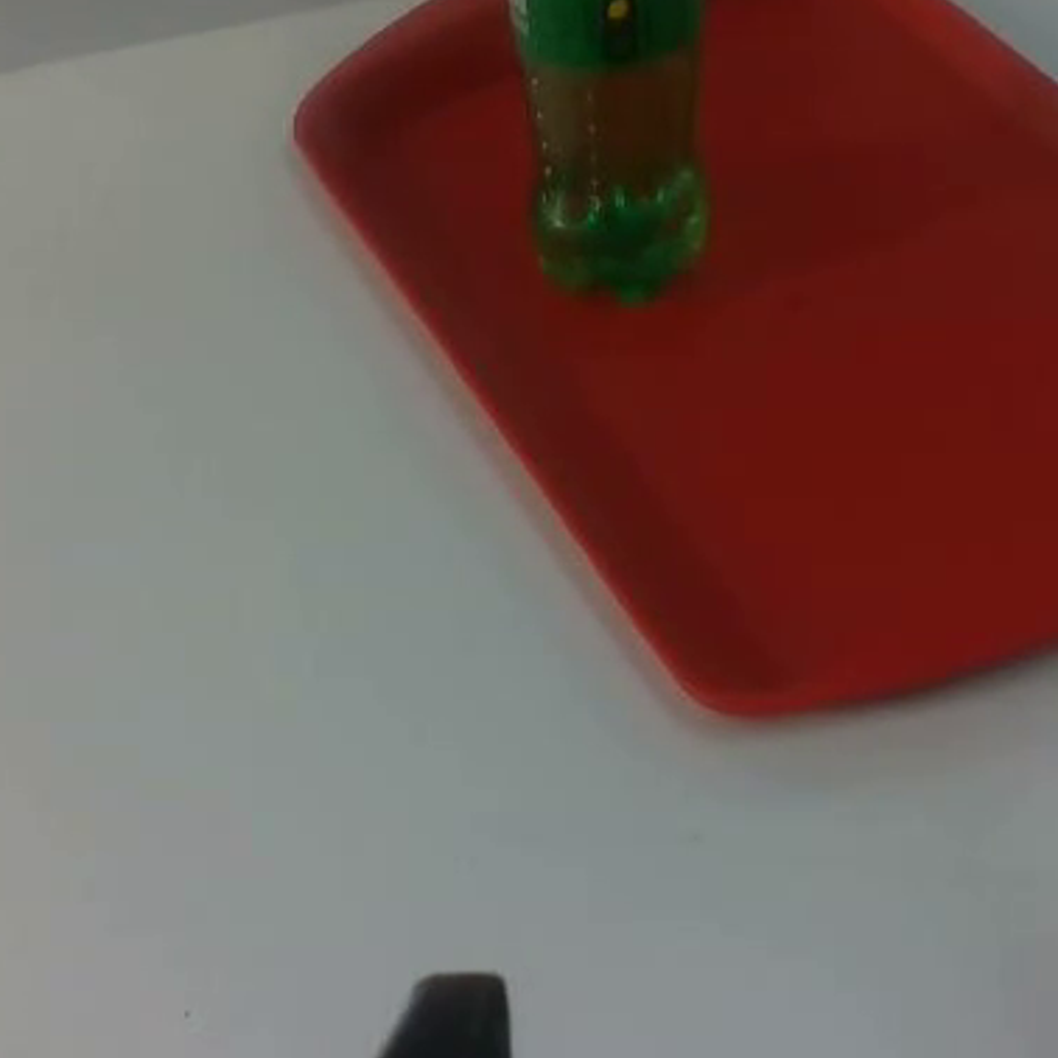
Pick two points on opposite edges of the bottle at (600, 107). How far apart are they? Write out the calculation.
Physical size ≈ 5.2 cm
Edges: (530, 107), (695, 107)
Size in the image = 695 − 530 = 165 px
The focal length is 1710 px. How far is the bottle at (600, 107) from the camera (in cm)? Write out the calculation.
Distance = focal length × physical size ÷ size in the image = 1710 × 5.2 ÷ 165 = 53.9 cm
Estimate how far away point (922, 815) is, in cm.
45.9
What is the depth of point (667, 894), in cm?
44.8
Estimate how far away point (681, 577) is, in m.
0.511
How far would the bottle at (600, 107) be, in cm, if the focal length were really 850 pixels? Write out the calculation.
Distance = focal length × physical size ÷ size in the image = 850 × 5.2 ÷ 165 = 26.8 cm
